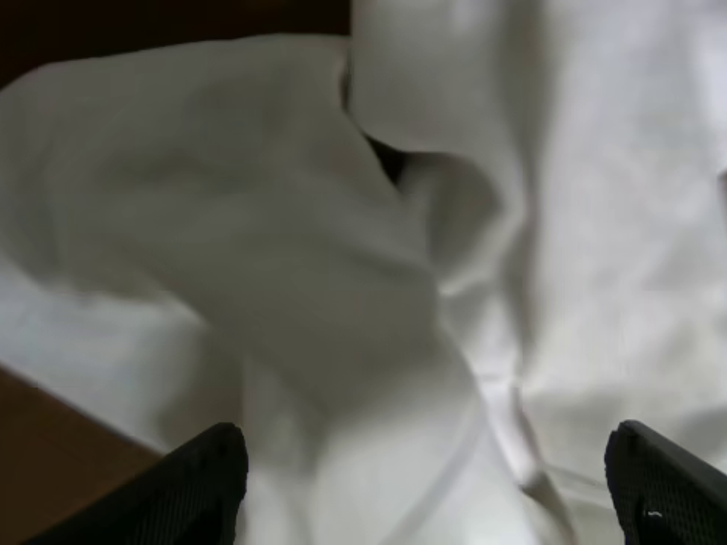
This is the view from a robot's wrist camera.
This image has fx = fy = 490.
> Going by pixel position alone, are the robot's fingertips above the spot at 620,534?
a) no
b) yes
b
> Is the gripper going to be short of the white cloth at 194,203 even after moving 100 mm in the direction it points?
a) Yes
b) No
b
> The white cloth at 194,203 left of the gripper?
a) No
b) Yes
b
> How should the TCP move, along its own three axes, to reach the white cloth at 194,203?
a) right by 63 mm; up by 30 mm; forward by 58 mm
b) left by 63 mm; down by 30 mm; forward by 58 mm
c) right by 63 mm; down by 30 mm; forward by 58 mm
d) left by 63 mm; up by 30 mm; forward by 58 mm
d
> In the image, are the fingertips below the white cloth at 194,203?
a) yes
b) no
a
